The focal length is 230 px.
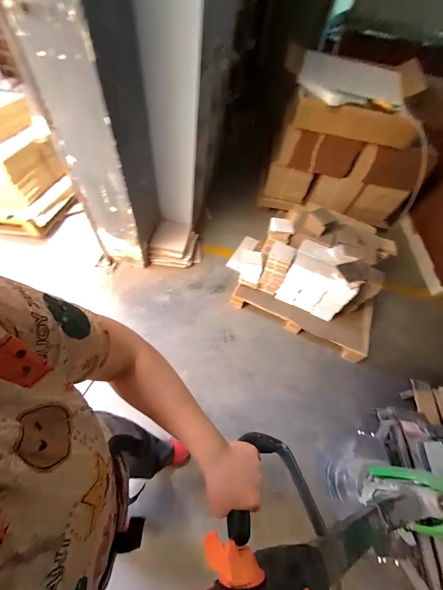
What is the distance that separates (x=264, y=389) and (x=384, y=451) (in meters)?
0.558

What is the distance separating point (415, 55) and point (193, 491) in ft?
10.480

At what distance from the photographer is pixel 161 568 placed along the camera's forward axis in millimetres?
857

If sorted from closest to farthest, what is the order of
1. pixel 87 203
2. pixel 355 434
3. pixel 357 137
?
pixel 355 434 < pixel 87 203 < pixel 357 137

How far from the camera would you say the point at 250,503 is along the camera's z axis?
324 mm

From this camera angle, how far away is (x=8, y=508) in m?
0.143

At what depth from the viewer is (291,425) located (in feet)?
3.840

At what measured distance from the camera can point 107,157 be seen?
3.509ft

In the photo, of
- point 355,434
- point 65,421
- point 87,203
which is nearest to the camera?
point 65,421

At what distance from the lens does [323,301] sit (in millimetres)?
1353

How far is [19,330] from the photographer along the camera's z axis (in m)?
0.176

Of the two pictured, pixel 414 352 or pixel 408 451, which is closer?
pixel 408 451

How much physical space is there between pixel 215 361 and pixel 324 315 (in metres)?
0.712

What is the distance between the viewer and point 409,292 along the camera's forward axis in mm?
1858

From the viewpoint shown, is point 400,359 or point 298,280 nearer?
point 298,280

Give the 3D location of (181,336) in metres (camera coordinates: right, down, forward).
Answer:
(-0.247, 0.256, 1.455)

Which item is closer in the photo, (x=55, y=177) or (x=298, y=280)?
(x=298, y=280)

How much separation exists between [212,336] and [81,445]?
1275 millimetres

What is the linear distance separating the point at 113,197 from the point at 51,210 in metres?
0.918

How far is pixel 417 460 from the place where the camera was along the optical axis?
890 mm

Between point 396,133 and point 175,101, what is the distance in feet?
4.714

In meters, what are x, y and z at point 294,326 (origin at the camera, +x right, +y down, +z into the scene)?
(0.453, 0.195, 1.457)

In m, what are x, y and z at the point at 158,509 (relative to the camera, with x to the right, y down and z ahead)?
(-0.256, 0.882, 0.960)
